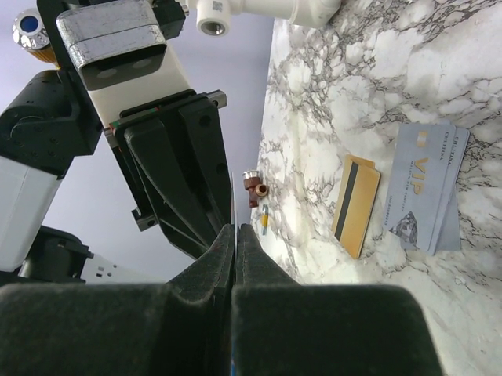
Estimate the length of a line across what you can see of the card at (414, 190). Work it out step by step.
True size ~ 8.5 cm
Endpoints: (404, 239), (428, 124)
Apparent size = sqrt((428 - 404)**2 + (239 - 124)**2) = 117 px
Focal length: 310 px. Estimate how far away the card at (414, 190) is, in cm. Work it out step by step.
Depth = focal length * true size / apparent size = 310 * 8.5 / 117 = 22.5 cm
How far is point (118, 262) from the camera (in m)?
0.80
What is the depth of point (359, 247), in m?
0.29
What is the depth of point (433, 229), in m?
0.20
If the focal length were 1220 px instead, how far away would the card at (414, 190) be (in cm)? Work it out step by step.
Depth = focal length * true size / apparent size = 1220 * 8.5 / 117 = 88.6 cm
